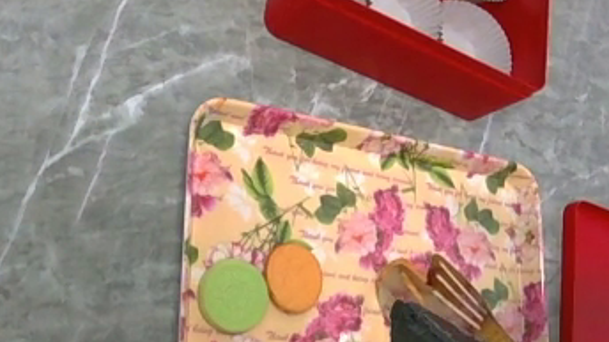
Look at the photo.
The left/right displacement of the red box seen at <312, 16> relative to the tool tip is 6 cm right.
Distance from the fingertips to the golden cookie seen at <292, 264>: 29 cm.
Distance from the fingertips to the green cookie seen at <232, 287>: 27 cm.
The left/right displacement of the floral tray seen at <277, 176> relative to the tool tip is 4 cm right.
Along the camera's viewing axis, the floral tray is 45 cm out.
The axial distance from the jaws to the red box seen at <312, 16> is 30 cm.
